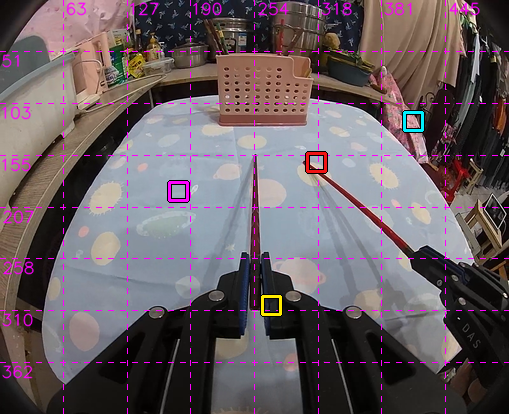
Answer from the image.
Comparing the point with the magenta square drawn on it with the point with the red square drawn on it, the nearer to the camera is the point with the magenta square drawn on it.
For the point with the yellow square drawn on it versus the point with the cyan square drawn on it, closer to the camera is the point with the yellow square drawn on it.
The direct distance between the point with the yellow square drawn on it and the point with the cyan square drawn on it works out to 128 centimeters.
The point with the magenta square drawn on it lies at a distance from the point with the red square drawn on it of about 21 centimeters.
